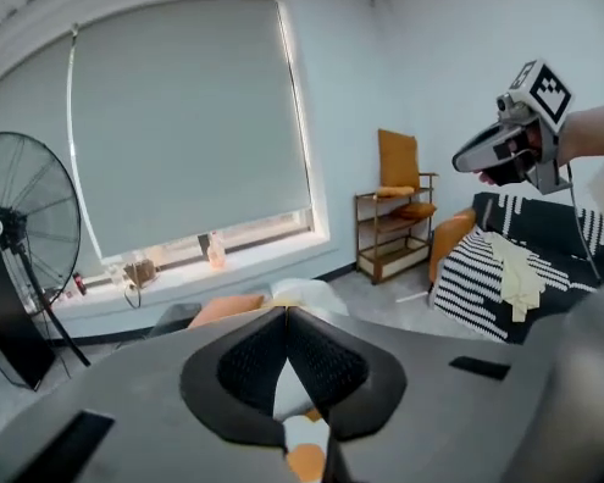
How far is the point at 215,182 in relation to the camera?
43.87 inches

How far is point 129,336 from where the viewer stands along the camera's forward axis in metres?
0.963

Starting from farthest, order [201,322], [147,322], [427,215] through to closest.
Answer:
1. [427,215]
2. [147,322]
3. [201,322]

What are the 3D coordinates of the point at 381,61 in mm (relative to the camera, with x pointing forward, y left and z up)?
(1154, -776, 1581)

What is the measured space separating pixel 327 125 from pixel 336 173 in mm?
361

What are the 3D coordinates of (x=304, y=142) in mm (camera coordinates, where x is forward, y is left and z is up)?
(1262, -31, 746)

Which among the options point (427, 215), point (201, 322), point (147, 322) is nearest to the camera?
point (201, 322)

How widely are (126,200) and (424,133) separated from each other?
8.022 ft

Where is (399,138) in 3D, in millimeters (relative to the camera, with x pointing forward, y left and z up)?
(1361, -865, 860)

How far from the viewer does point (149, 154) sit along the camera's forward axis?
0.867 metres

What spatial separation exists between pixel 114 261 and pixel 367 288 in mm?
1930

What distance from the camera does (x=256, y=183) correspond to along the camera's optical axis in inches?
48.73

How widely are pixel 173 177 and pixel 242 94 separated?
0.750 metres

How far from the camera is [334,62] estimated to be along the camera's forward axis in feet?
3.341

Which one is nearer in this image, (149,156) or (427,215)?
(149,156)

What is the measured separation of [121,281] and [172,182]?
821 mm

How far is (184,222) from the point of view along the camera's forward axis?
1.106m

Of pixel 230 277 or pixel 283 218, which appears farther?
pixel 283 218

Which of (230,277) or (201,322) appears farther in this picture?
(230,277)

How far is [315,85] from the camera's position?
1.028 m

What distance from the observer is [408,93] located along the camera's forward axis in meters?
1.292

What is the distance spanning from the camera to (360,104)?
1.205m

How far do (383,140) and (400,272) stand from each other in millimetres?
1109
